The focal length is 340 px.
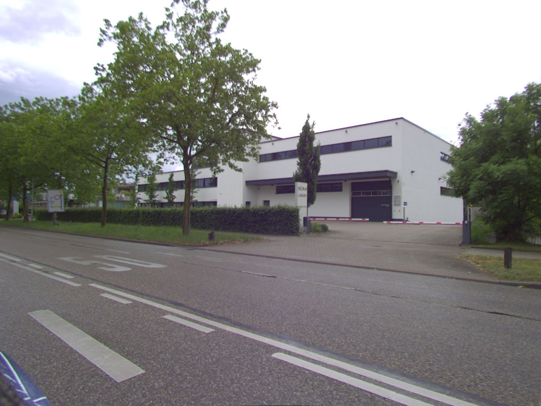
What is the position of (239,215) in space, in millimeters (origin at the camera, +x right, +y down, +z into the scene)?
(-2064, 828, 22503)

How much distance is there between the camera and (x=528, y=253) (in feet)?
38.6

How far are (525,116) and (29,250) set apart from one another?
19.4 m

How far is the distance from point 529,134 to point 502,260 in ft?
17.6

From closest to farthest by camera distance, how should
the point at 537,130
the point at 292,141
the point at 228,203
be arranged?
the point at 537,130
the point at 292,141
the point at 228,203

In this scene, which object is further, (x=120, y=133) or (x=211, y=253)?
(x=120, y=133)

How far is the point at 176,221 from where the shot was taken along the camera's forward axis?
89.2ft

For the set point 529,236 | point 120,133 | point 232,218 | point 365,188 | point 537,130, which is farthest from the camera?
point 365,188

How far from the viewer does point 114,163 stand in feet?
95.8

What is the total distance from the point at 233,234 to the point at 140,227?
1011 cm

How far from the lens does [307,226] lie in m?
19.9

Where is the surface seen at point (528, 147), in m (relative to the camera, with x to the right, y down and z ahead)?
(10.56, -2.20, 13.50)

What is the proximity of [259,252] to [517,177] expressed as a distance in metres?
9.80

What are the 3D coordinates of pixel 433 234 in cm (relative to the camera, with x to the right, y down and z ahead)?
(982, 184, 2003)

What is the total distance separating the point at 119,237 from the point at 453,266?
18.7 meters

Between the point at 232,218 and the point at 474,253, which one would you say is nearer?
the point at 474,253

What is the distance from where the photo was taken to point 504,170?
39.1 ft

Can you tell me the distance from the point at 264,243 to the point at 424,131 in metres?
25.2

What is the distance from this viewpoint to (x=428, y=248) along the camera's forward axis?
13265mm

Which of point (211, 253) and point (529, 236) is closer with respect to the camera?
point (211, 253)

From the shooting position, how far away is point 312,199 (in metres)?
22.9

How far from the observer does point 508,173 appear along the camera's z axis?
1178cm

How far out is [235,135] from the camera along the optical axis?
19214mm
